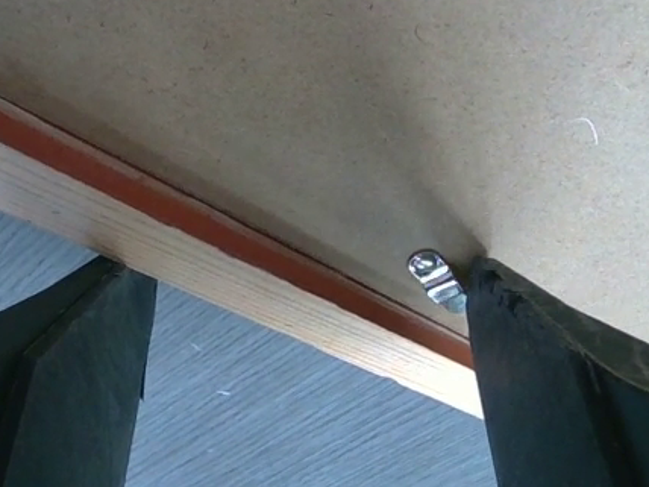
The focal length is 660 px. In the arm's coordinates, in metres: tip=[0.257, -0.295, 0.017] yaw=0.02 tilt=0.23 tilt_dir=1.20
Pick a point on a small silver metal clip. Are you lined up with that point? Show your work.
Small silver metal clip: pixel (434, 279)
Spot straight below the gripper: (316, 268)
Offset right in the picture ≈ 0.027 m
Offset up in the picture ≈ -0.005 m
Picture right, in the arm's axes = (cos(yaw), sin(yaw)) = (cos(0.02), sin(0.02)) = (1.000, 0.020)
Picture up, in the arm's axes = (-sin(yaw), cos(yaw)) = (-0.020, 1.000)
Move = offset right × picture right + offset up × picture up = 0.027 × (1.000, 0.020) + (-0.005) × (-0.020, 1.000) = (0.027, -0.004) m
Goal = tip + move = (0.257, -0.295) + (0.027, -0.004) = (0.284, -0.299) m
Distance to move = √(0.027² + (-0.004)²) = 0.027 m
Lined up (within 0.02 m)? 0.027 ≥ 0.02, so no
